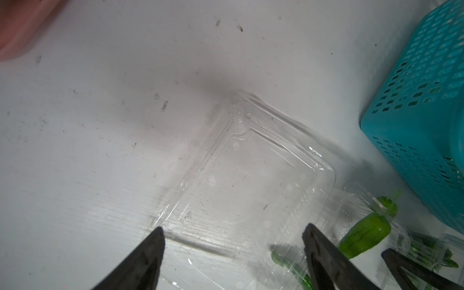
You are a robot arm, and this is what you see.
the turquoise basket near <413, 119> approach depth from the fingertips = 93 millimetres
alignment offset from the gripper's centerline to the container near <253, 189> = 27 millimetres right / 45 millimetres down
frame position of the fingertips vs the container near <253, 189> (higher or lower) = lower
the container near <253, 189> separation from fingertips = 100 millimetres
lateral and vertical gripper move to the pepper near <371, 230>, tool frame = 151 millimetres right / 69 millimetres down
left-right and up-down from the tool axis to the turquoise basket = 184 millimetres right / 34 millimetres up
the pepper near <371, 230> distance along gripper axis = 53 millimetres
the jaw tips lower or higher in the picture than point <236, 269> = higher
